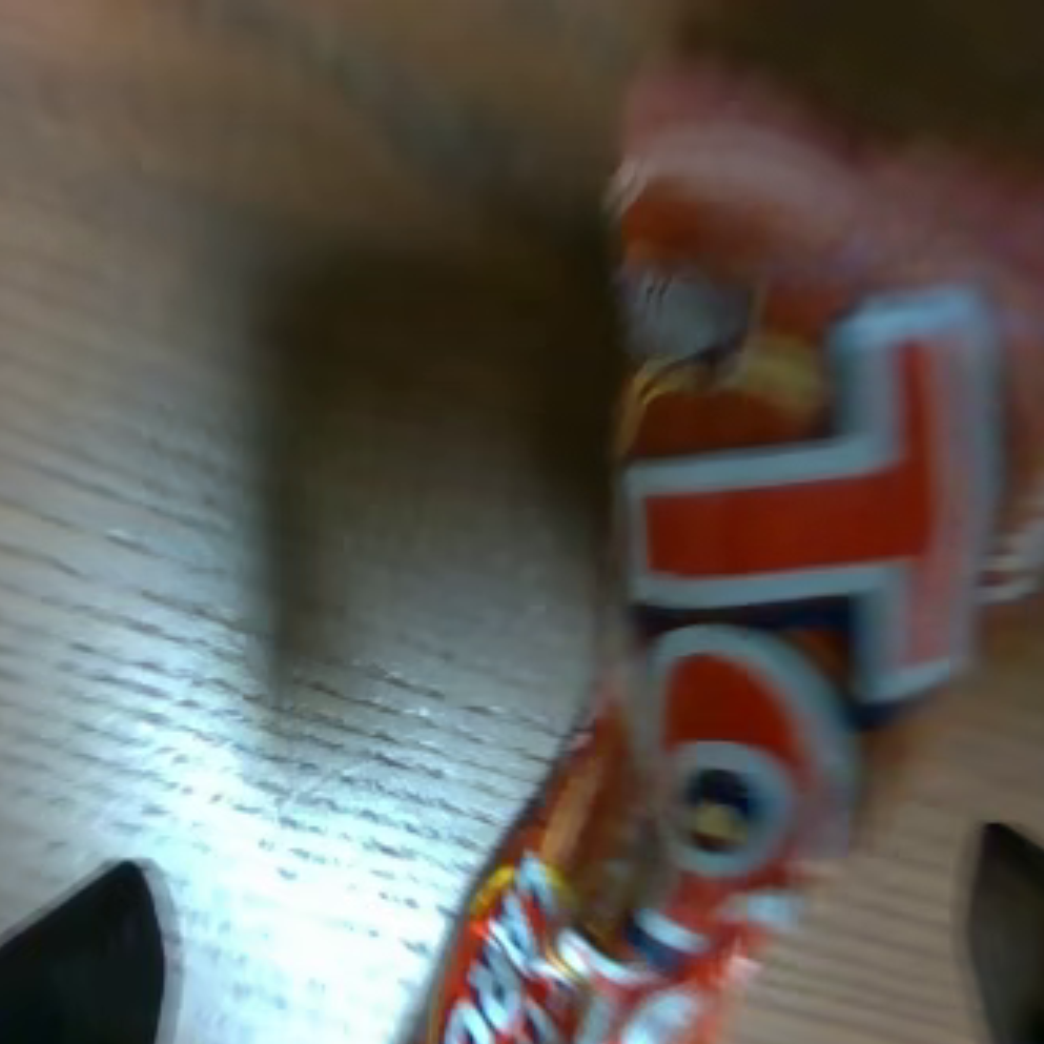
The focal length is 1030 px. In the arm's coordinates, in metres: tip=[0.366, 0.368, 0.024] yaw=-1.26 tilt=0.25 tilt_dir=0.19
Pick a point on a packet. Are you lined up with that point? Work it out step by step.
Packet: pixel (913, 329)
Where the gripper would land: (532, 910)
Gap right in the image ≈ 0.028 m
Gap up in the image ≈ 0.055 m
Image right, in the arm's axes = (cos(yaw), sin(yaw)) = (cos(-1.26), sin(-1.26)) = (0.306, -0.952)
Image up, in the arm's axes = (-sin(yaw), cos(yaw)) = (0.952, 0.306)
Move = gap right × image right + gap up × image up = 0.028 × (0.306, -0.952) + 0.055 × (0.952, 0.306) = (0.061, -0.010) m
Target = tip + move = (0.366, 0.368) + (0.061, -0.010) = (0.427, 0.358) m
Length of the move = √(0.061² + (-0.010)²) = 0.062 m
Lined up (within 0.02 m)? 0.062 ≥ 0.02, so no
